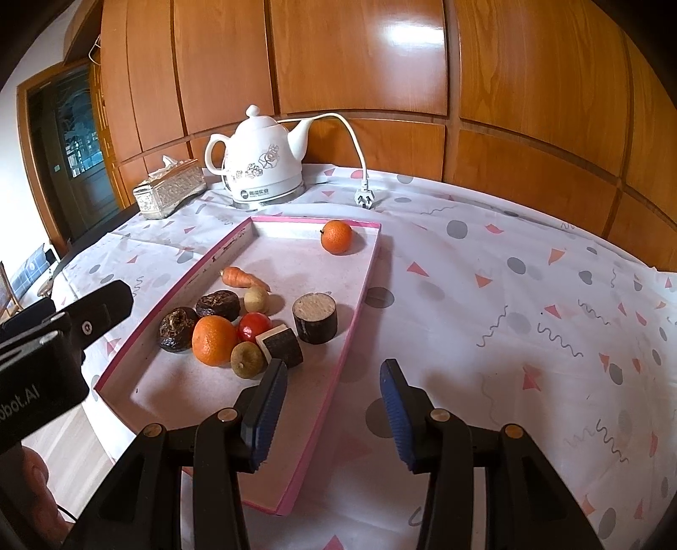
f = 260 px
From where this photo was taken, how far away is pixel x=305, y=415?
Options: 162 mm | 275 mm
162 mm
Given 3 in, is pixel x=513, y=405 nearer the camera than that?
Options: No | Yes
No
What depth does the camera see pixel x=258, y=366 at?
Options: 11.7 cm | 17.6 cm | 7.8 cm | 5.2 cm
17.6 cm
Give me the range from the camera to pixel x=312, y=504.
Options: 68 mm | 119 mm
119 mm
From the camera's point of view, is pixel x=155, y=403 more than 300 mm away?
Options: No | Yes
No
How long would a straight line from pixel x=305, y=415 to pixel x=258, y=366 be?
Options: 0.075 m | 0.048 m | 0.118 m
0.048 m
